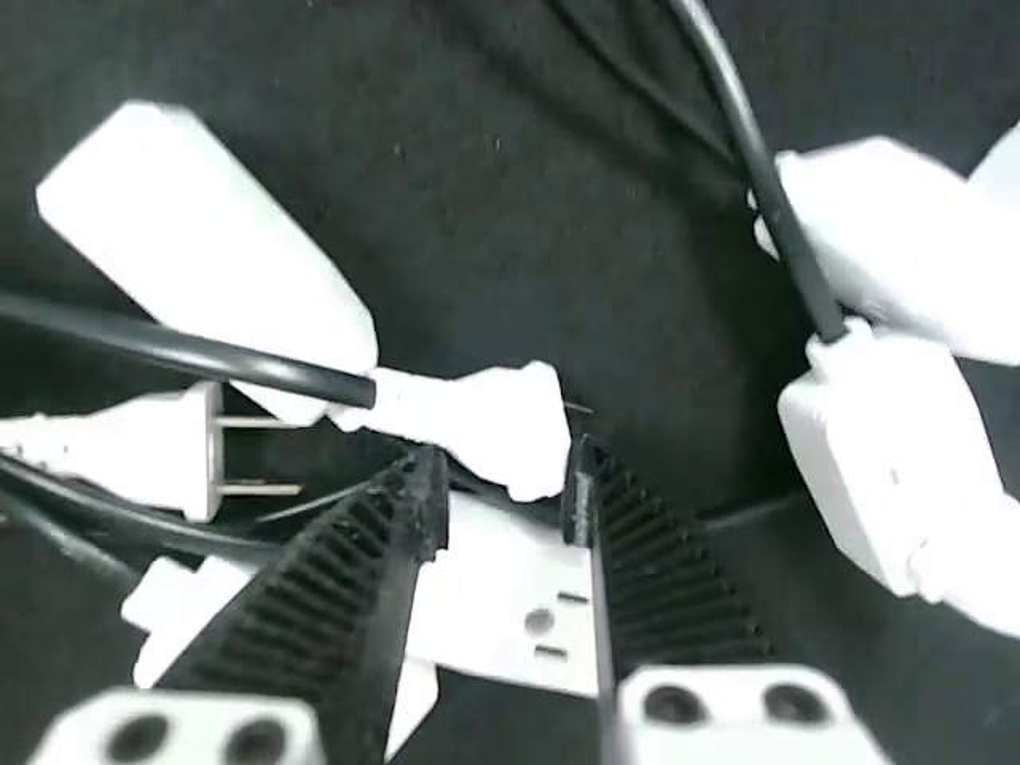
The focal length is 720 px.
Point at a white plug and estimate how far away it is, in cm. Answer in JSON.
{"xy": [150, 447], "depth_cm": 13.1}
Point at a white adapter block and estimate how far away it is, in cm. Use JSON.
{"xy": [150, 198], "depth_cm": 10.7}
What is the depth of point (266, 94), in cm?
12.7
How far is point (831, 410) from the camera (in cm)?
13.4
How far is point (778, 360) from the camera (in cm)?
15.9
